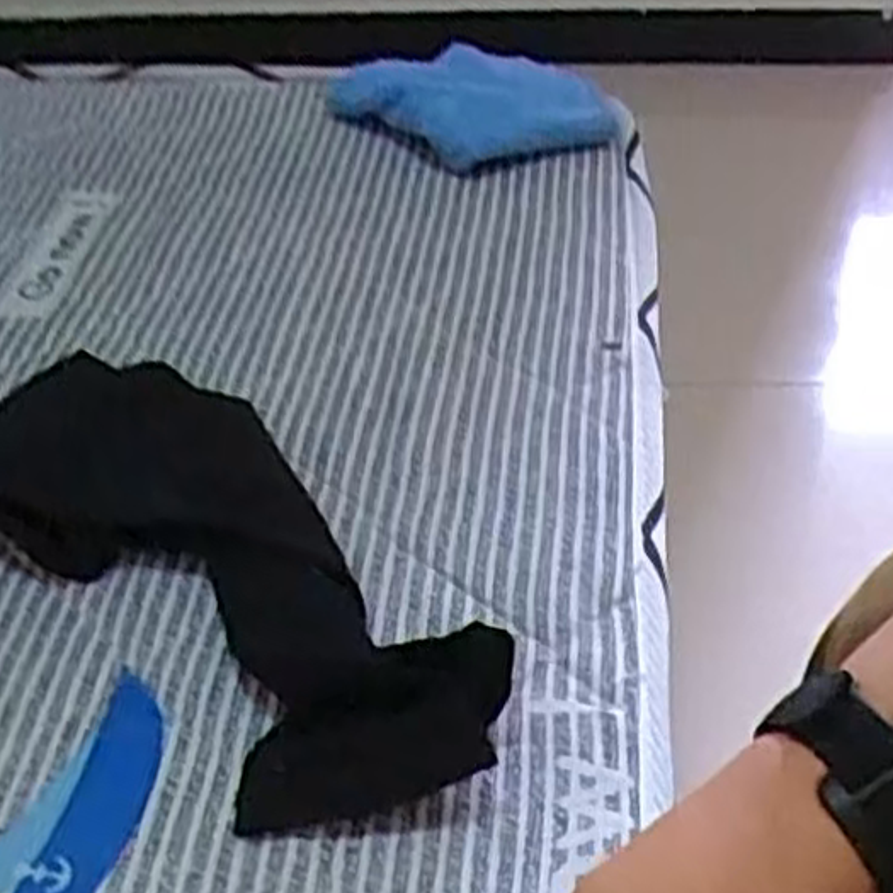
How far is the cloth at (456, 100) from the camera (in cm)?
75.7
